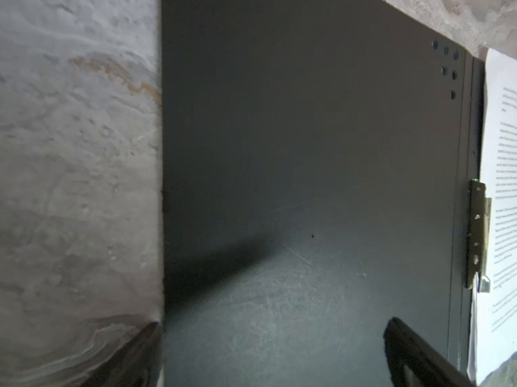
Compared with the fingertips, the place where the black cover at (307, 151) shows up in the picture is higher.
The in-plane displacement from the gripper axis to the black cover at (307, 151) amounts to 0.8 inches to the right and 2.1 inches up.
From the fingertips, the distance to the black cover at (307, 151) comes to 3.4 inches.
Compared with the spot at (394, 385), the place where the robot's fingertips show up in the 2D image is higher.
